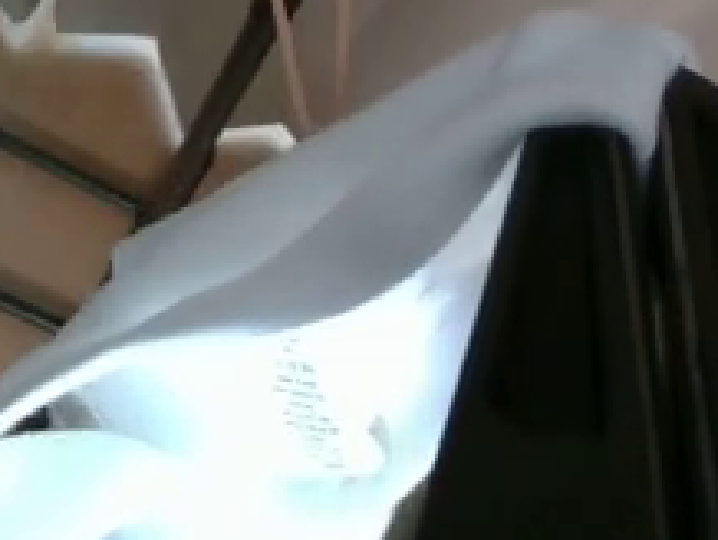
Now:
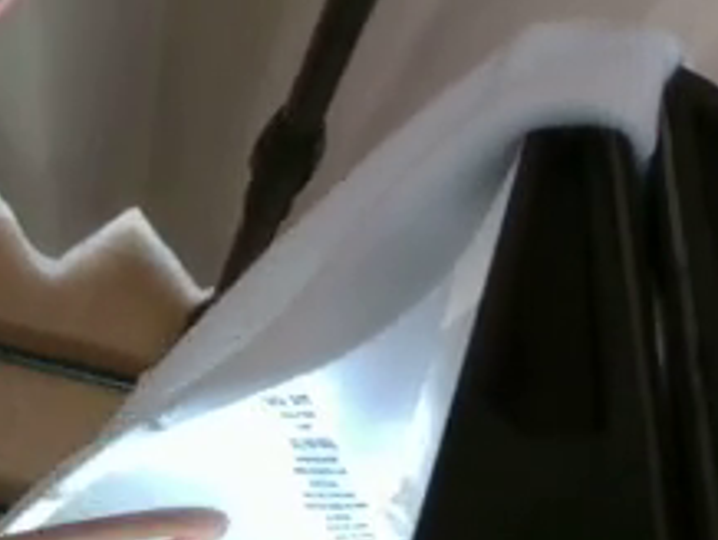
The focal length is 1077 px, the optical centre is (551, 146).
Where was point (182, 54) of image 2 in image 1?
out of view
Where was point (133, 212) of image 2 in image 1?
[148, 35]
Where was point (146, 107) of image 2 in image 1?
out of view
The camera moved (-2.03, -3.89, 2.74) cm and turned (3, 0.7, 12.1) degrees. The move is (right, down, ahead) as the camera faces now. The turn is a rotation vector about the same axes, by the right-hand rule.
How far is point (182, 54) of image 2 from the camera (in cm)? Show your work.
Same point in image 1: out of view, so can't triangulate
Depth ≈ 95.8 cm
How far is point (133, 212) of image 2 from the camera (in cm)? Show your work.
Same point in image 1: (148, 35)
Lens distortion: small
With the camera's turn undone = (148, 35) rotated by (-3, -0.7, -12.1) degrees = (125, 179)
Parallax in y = 179 − 212 = -33 px
Pixels from centre = 179 − 146 = 33 px
Depth = (focal length × move down − pixels from centre × move ahead) ÷ parallax = (1077 × (-3.89) − 33 × 2.74) ÷ (-33) = (-4189.53 − 90.42) ÷ (-33) = -4279.95 ÷ (-33) = 129.7 cm
